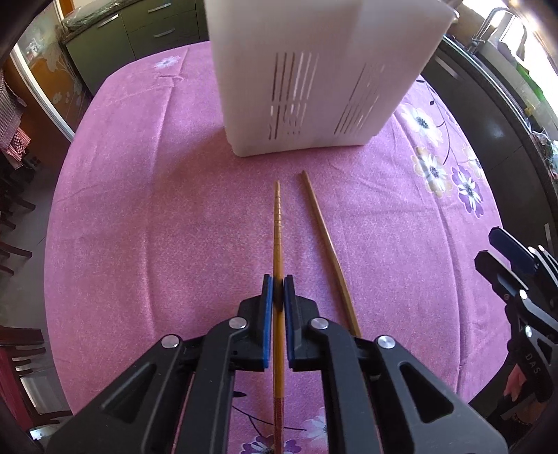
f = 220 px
Depth estimate for the darker chopstick near x=326, y=241, please.
(A) 0.099 m
(B) 0.231 m
(C) 0.065 m
(D) 0.151 m
D
Find the depth of the lighter chopstick near x=278, y=223.
(A) 0.093 m
(B) 0.143 m
B
Between the surface at x=252, y=105 and the surface at x=309, y=337, which is at greater depth?
(A) the surface at x=309, y=337
(B) the surface at x=252, y=105
B
What distance separates the surface at x=97, y=213 from the lighter chopstick near x=278, y=223?
(A) 0.096 m
(B) 0.165 m
B
What is the distance between the camera and the surface at x=177, y=137?
(A) 0.373 m
(B) 0.170 m
(C) 0.078 m
B
what depth is the surface at x=146, y=288 at
(A) 0.509 m
(B) 0.132 m
(C) 0.259 m
(D) 1.000 m
B
Let me know the depth of the surface at x=97, y=213.
(A) 0.076 m
(B) 0.144 m
B
i need the depth for the surface at x=340, y=313
(A) 0.199 m
(B) 0.138 m
(C) 0.096 m
B
